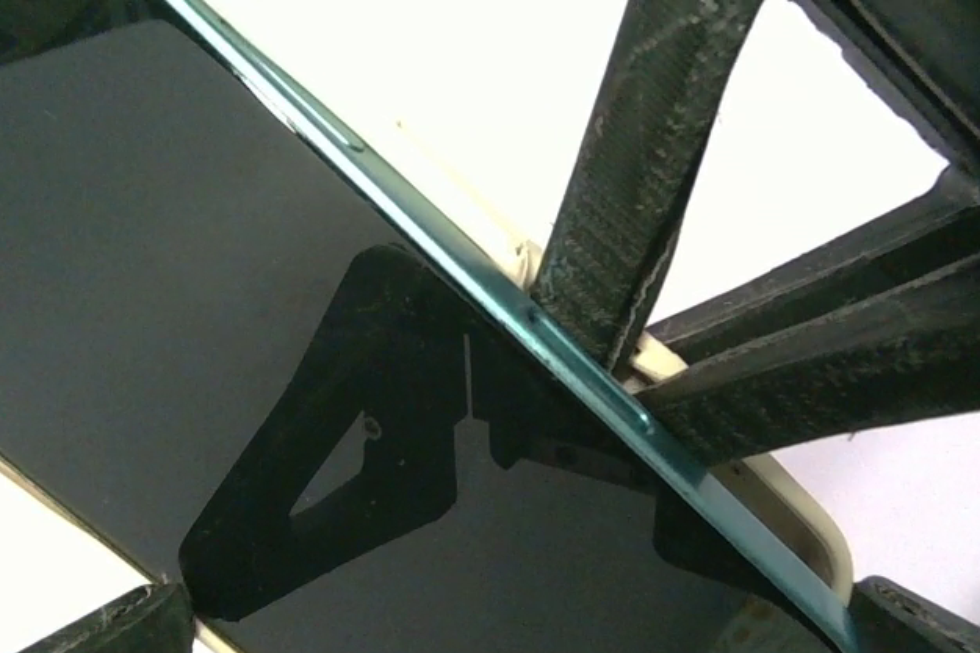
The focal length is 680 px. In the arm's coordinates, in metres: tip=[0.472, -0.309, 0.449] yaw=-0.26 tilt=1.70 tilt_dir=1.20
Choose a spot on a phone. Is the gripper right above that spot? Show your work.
Phone: at (160, 282)
Going straight down, the gripper lands at: (510, 619)
Offset right in the image ≈ -0.001 m
Offset up in the image ≈ -0.002 m
Image right, in the arm's axes = (cos(yaw), sin(yaw)) = (cos(-0.26), sin(-0.26)) = (0.966, -0.257)
Image up, in the arm's axes = (-sin(yaw), cos(yaw)) = (0.257, 0.966)
Move = offset right × image right + offset up × image up = -0.001 × (0.966, -0.257) + (-0.002) × (0.257, 0.966) = (-0.001, -0.002) m
Goal = tip + move = (0.472, -0.309) + (-0.001, -0.002) = (0.471, -0.311) m
Length of the move = √((-0.001)² + (-0.002)²) = 0.002 m
Lined up (within 0.02 m)? 0.002 < 0.02, so yes
